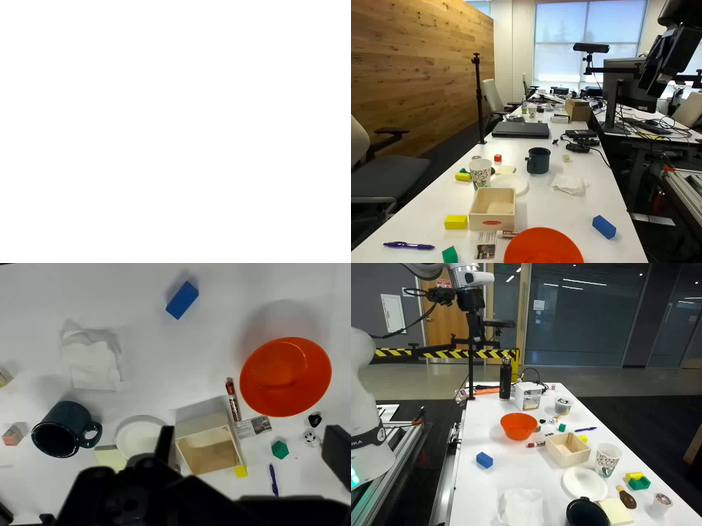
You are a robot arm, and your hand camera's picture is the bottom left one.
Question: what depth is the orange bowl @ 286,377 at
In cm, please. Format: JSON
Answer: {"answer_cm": 59.5}

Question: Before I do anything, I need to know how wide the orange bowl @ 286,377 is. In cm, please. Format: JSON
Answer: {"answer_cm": 17.5}

